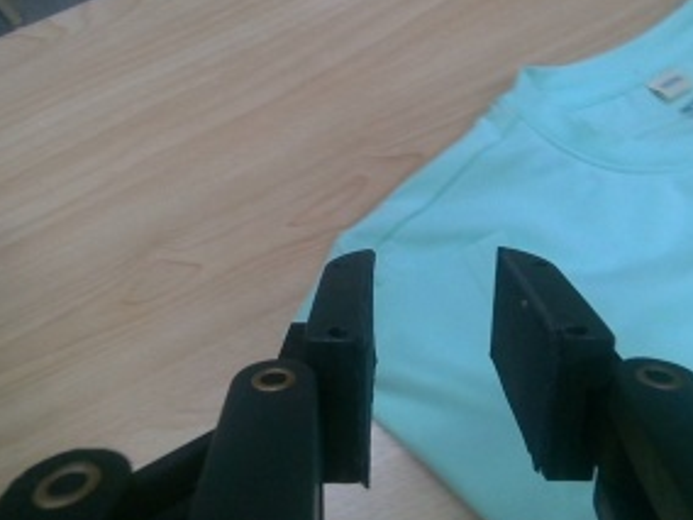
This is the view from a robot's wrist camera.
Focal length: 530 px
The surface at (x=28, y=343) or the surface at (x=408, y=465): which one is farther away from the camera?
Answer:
the surface at (x=28, y=343)
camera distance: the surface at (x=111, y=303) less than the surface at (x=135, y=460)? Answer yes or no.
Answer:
no
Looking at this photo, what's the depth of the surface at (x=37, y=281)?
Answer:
21.6 cm
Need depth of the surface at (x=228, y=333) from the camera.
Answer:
19.5 cm
